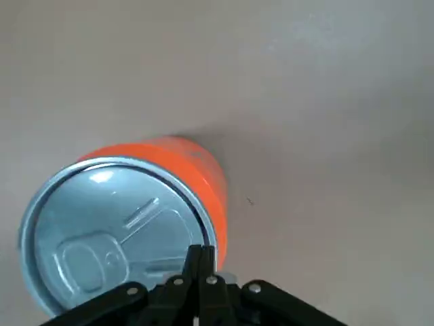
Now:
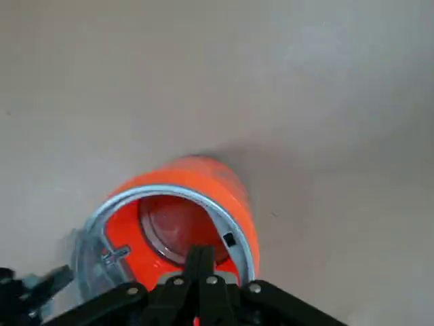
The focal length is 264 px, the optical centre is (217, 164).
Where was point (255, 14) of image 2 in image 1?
out of view
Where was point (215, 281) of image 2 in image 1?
on the gripper
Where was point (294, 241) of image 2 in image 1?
[273, 232]
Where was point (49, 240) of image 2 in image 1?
[8, 217]
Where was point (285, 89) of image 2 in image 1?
[274, 70]
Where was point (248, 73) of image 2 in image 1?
[237, 49]
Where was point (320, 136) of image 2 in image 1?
[307, 124]
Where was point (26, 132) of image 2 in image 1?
out of view
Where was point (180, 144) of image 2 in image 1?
[158, 121]
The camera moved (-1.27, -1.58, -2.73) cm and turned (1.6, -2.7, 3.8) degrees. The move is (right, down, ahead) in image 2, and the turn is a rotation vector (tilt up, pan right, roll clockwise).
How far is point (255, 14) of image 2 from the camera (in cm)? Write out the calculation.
Same point in image 1: out of view, so can't triangulate
Depth by eye: about 41.1 cm
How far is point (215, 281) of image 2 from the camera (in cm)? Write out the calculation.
Same point in image 1: it moves with the camera, so can't triangulate
Depth by eye: about 10.8 cm
